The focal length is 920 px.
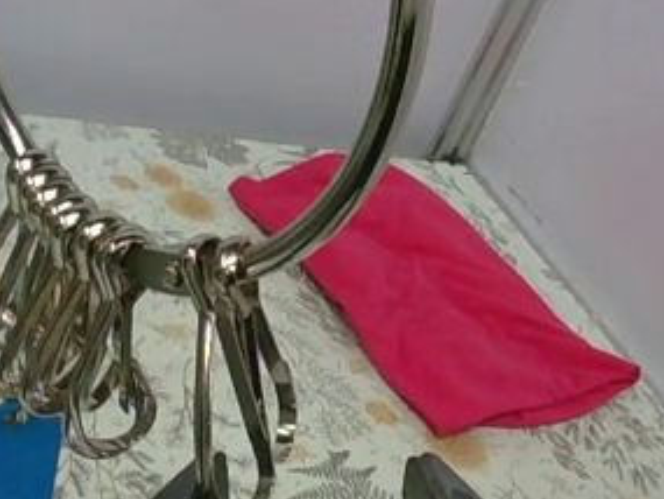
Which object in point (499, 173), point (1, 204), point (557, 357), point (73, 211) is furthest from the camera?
point (499, 173)

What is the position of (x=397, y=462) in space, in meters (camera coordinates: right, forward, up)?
(0.041, 0.568, -0.135)

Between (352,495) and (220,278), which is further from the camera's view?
(352,495)

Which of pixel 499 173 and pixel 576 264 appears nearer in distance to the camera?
pixel 576 264

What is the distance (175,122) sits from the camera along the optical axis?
88.7 centimetres

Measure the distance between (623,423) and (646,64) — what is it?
325 millimetres

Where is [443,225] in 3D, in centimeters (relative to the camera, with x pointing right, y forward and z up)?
(9.6, 79.6, 2.0)

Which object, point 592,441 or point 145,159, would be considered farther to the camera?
point 145,159

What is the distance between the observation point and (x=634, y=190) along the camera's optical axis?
0.827 meters

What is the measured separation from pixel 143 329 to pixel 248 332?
47.1 centimetres

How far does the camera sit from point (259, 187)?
75.0 centimetres

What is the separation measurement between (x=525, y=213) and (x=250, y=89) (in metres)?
0.298

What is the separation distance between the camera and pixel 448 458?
590mm

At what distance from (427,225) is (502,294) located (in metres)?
0.089

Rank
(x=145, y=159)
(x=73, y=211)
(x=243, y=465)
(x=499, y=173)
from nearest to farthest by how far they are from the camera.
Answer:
(x=73, y=211) < (x=243, y=465) < (x=145, y=159) < (x=499, y=173)

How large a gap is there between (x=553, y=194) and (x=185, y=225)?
0.395m

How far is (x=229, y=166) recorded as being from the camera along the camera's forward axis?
0.790 meters

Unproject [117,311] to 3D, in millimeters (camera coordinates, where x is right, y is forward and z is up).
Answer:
(-32, 137, -9)

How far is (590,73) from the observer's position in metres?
0.880

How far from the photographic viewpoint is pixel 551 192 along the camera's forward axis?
3.005ft

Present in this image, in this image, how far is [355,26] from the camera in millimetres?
900

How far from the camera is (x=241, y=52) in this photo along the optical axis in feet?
2.846

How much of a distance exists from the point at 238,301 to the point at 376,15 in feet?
2.664
